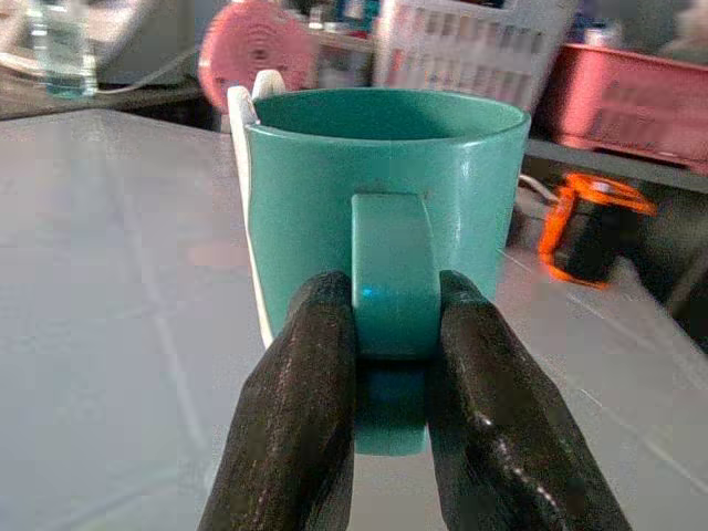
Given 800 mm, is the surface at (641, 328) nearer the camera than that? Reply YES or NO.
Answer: YES
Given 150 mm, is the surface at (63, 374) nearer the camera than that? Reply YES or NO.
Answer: NO
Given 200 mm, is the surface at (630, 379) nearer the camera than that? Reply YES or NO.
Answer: NO
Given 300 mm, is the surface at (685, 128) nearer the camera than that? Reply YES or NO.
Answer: NO
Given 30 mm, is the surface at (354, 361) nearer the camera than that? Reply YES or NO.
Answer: NO
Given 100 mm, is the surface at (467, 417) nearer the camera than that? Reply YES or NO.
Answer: YES
